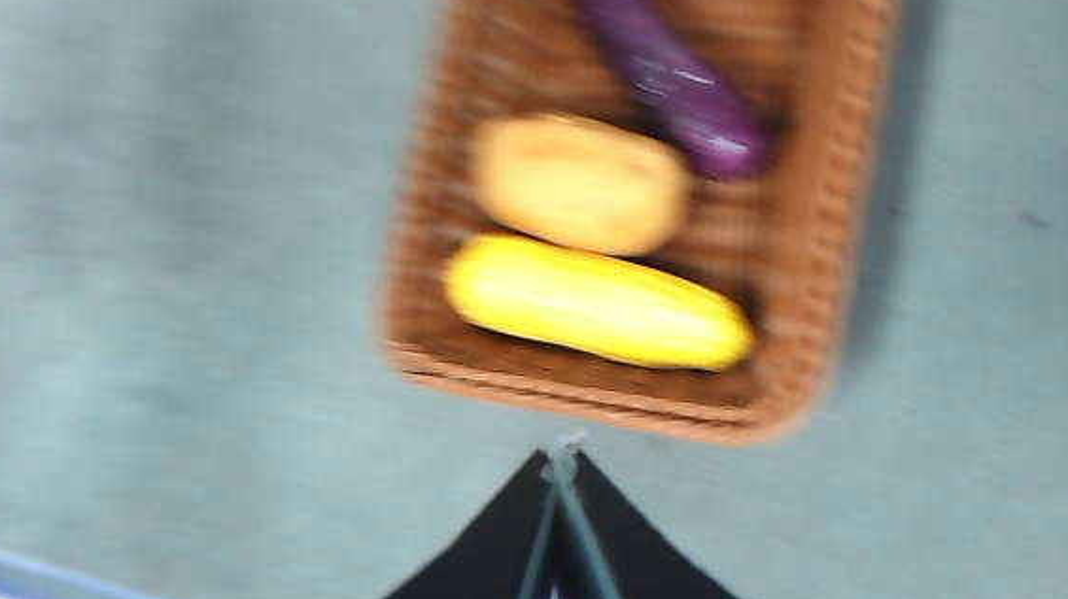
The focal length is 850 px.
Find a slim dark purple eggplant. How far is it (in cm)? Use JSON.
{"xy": [664, 70], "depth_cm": 37.1}
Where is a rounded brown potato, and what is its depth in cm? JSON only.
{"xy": [579, 182], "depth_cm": 36.1}
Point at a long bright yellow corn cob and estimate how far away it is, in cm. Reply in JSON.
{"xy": [598, 303], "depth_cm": 37.0}
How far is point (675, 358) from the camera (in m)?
0.370
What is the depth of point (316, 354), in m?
0.456
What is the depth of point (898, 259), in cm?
38.0
